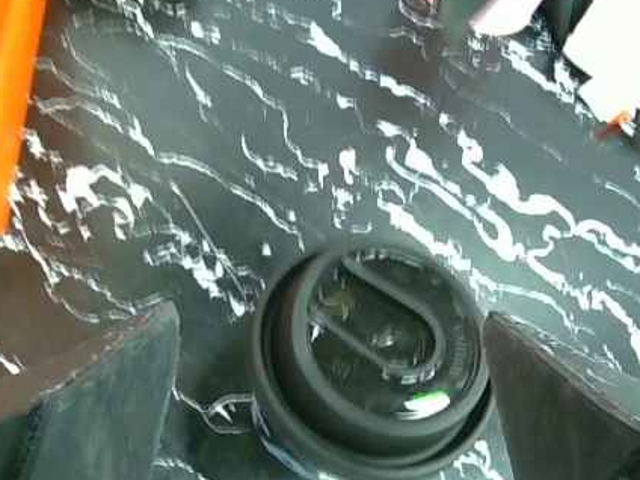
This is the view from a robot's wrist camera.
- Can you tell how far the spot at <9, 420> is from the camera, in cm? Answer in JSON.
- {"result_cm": 7.5}
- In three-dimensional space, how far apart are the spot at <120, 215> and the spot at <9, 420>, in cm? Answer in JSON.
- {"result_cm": 24.6}
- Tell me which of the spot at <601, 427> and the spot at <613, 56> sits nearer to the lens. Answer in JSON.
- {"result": "spot at <601, 427>"}
